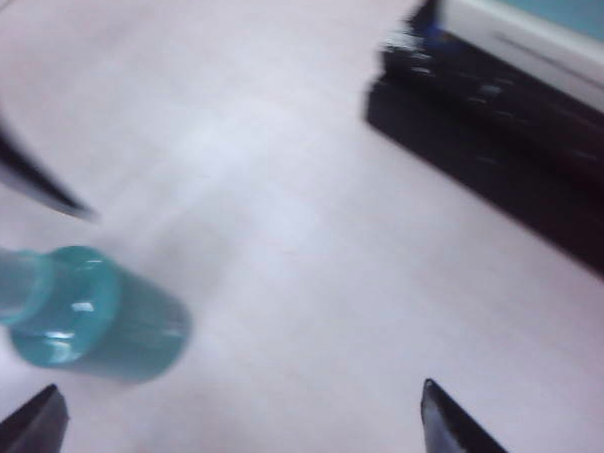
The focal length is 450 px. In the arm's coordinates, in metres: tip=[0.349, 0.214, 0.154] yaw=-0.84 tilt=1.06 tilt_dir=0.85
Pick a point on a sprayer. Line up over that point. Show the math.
Sprayer: at (97, 319)
Going straight down, the gripper lands at: (325, 428)
Offset right in the picture ≈ -0.076 m
Offset up in the picture ≈ 0.032 m
Picture right, in the arm's axes = (cos(yaw), sin(yaw)) = (cos(-0.84), sin(-0.84)) = (0.667, -0.745)
Picture up, in the arm's axes = (-sin(yaw), cos(yaw)) = (0.745, 0.667)
Move = offset right × picture right + offset up × picture up = -0.076 × (0.667, -0.745) + 0.032 × (0.745, 0.667) = (-0.027, 0.078) m
Goal = tip + move = (0.349, 0.214) + (-0.027, 0.078) = (0.322, 0.292) m
Distance to move = √((-0.027)² + 0.078²) = 0.083 m
Lined up before the move (within 0.02 m)? 0.083 ≥ 0.02, so no
